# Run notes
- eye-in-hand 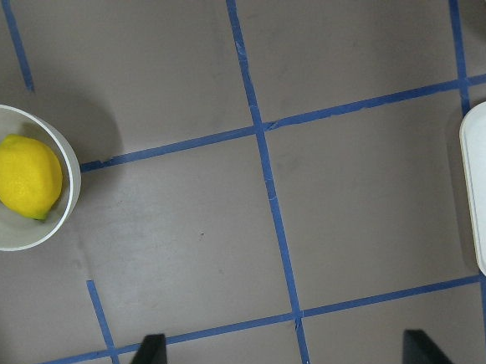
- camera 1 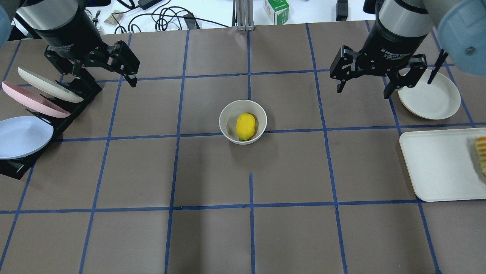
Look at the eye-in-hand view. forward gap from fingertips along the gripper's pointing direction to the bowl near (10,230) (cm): 27
